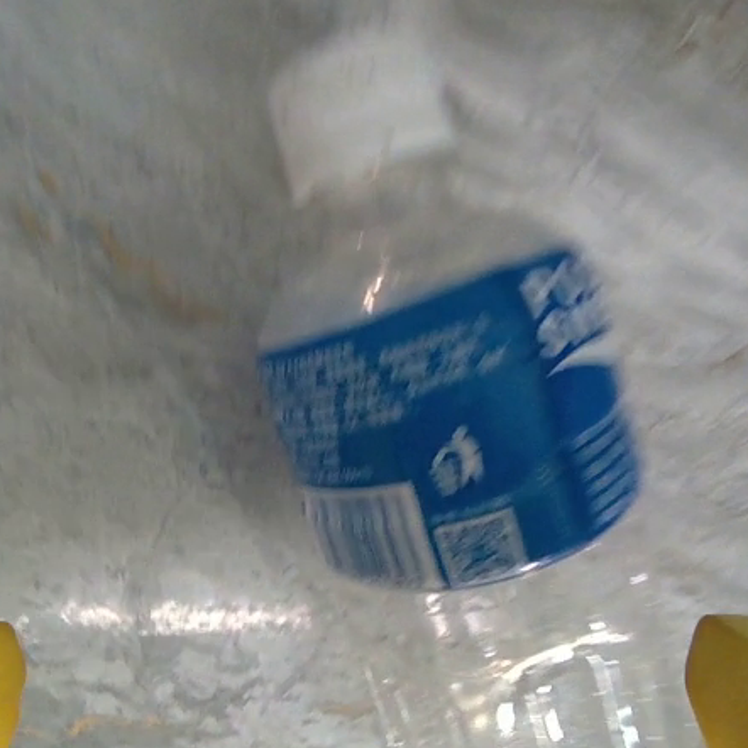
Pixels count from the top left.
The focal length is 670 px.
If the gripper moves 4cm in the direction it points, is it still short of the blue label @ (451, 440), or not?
No

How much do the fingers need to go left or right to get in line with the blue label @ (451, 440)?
Right by 0.6in

